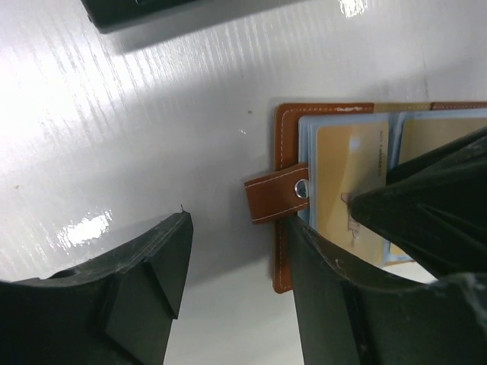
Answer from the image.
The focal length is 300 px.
Operator: Determine if the gold card at 351,151 sits right or left of the card holder at 272,198 in the picture.
Robot: right
Operator: Would the fingertips move past the gold card at 351,151 with the gripper advancing 1 cm?
Robot: no
